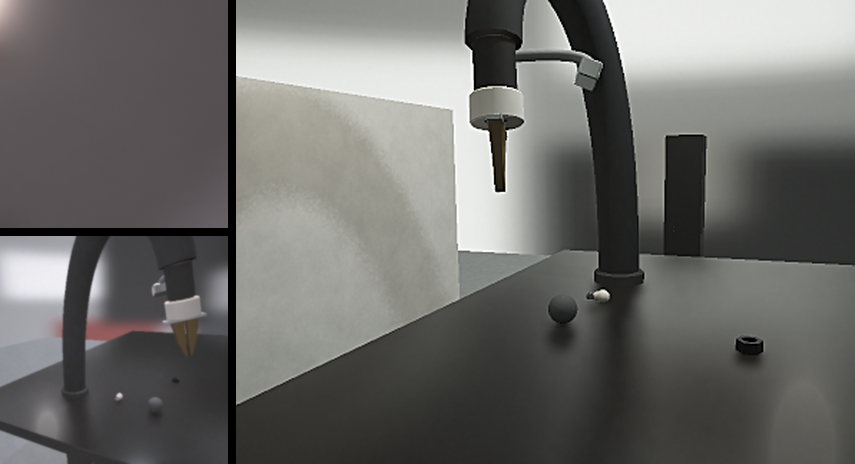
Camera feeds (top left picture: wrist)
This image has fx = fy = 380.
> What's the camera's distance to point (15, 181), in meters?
0.346m
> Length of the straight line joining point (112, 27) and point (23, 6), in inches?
3.1in
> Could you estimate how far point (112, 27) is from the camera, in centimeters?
32.9cm
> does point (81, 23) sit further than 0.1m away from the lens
Yes
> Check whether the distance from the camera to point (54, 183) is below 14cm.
No
